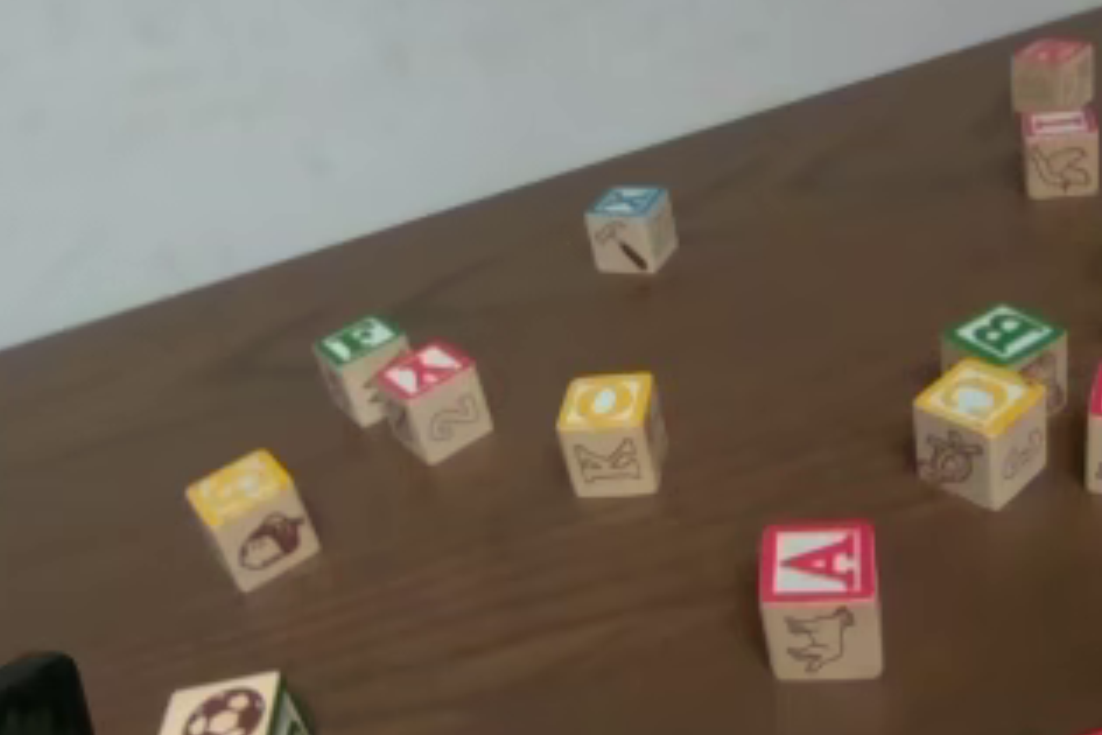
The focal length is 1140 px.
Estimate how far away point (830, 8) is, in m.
0.64
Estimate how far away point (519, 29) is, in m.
0.59
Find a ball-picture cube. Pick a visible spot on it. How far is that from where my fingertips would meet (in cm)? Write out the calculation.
Where the fingertips would meet: at (623, 717), depth ≈ 9.5 cm
Ball-picture cube: at (246, 502), depth ≈ 37.2 cm
Ahead = object depth - fingertip depth = 37.2 - 9.5 = 27.7 cm
Right of the fingertips ≈ -12.6 cm
Down from the fingertips ≈ 2.8 cm
Straight-line distance = sqrt(ahead^2 + right^2 + down^2) = sqrt(27.7^2 + (-12.6)^2 + 2.8^2) = 30.6 cm
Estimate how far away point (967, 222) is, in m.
0.50
